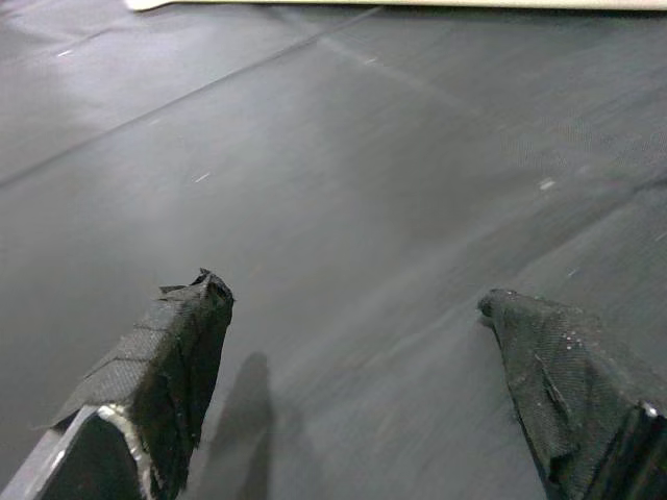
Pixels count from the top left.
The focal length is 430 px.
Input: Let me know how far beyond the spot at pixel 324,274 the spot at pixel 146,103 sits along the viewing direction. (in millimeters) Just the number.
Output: 131
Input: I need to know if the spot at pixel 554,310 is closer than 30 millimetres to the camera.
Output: No.
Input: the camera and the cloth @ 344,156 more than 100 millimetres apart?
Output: Yes.
